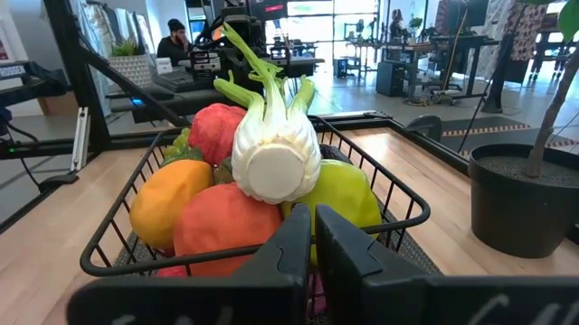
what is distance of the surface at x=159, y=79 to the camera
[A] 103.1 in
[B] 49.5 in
B
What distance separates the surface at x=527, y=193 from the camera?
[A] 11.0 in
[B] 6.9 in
A
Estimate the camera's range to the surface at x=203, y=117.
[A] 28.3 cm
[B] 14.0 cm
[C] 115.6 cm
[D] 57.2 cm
A
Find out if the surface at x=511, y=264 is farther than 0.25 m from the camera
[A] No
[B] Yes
B
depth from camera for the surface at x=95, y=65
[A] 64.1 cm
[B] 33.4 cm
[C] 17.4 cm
A
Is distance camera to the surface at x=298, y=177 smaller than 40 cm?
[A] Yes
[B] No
A
